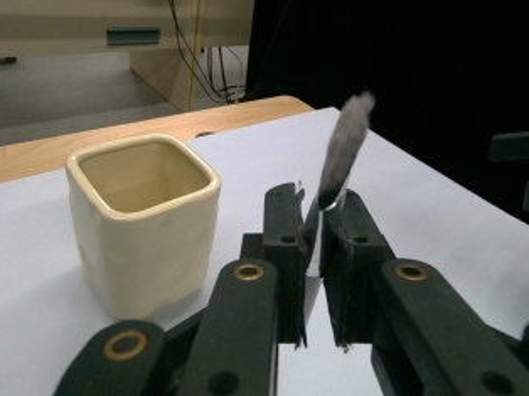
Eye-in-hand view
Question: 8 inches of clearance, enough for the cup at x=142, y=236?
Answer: Yes

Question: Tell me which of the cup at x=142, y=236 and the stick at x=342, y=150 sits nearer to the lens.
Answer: The stick

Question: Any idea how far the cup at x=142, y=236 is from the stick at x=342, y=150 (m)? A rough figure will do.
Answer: 0.16 meters

